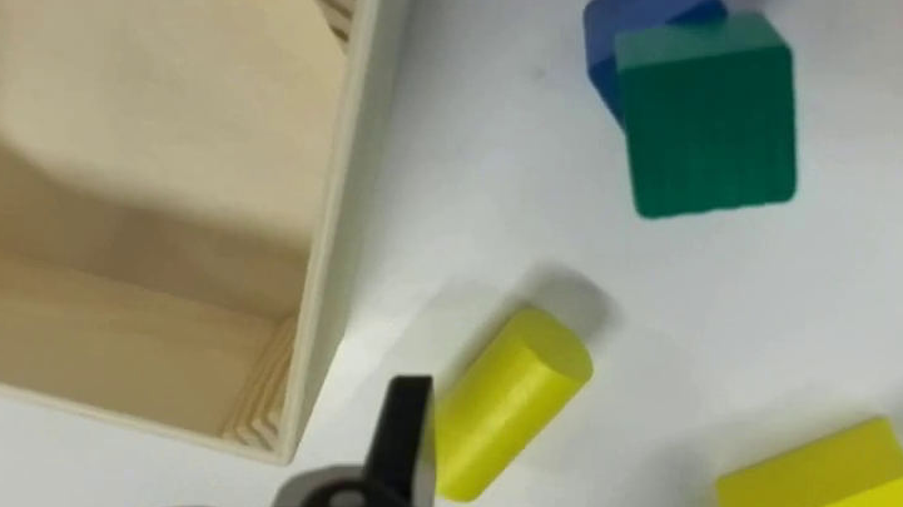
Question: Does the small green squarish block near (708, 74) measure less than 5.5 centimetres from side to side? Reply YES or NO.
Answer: YES

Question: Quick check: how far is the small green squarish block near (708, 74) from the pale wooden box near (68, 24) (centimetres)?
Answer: about 18.2 centimetres

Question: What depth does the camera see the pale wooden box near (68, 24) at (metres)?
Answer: about 0.249 metres

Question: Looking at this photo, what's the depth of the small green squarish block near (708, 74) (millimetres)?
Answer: about 157 millimetres

